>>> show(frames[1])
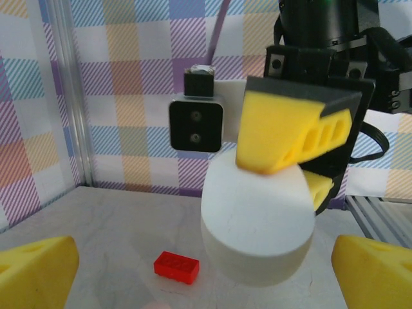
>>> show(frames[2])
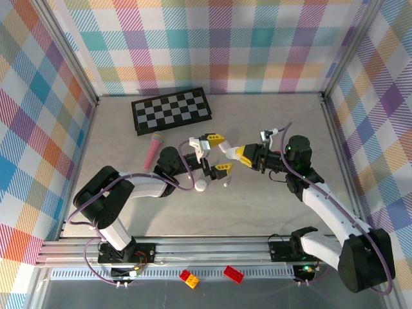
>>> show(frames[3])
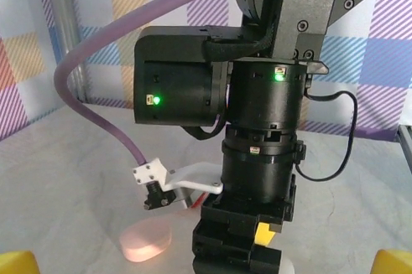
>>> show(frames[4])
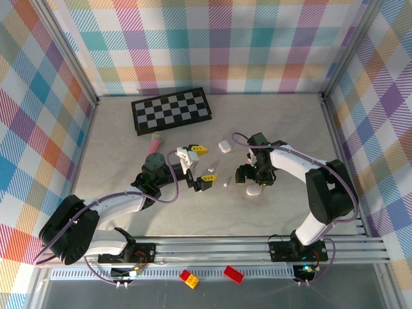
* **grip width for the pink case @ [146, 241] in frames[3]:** 6 cm.
